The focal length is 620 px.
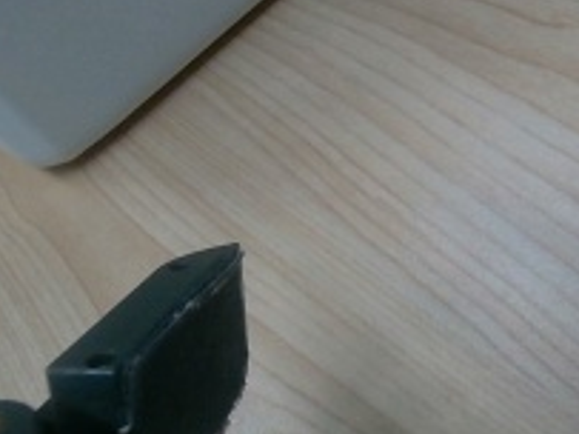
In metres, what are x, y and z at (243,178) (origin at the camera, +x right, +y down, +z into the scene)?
(-0.011, -0.010, 0.173)

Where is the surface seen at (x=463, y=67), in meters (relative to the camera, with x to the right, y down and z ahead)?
(0.048, -0.042, 0.168)

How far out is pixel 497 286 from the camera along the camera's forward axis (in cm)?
12.4

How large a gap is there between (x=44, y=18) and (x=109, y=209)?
2.00 inches

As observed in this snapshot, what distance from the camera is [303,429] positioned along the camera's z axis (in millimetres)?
122

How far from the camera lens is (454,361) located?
11.8 cm

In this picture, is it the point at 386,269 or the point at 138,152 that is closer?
the point at 386,269

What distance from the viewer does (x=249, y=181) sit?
0.565ft

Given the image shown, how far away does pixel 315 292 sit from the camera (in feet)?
0.464

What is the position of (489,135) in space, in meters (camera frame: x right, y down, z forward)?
(0.050, -0.020, 0.150)

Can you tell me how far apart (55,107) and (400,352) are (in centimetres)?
12.0

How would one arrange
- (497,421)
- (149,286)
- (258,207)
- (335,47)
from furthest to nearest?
1. (335,47)
2. (258,207)
3. (497,421)
4. (149,286)

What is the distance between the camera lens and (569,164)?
0.135 meters

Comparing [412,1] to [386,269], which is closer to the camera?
[386,269]

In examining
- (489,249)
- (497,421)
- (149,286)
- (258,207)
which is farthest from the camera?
(258,207)

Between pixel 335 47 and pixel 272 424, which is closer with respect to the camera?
pixel 272 424

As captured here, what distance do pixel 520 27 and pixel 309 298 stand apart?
9.8 cm

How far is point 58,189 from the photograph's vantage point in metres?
0.200

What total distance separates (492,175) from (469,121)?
0.065 ft

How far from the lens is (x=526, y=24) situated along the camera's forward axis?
0.170 meters

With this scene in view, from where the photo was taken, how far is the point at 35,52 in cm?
17.8

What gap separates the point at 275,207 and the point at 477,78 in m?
0.064
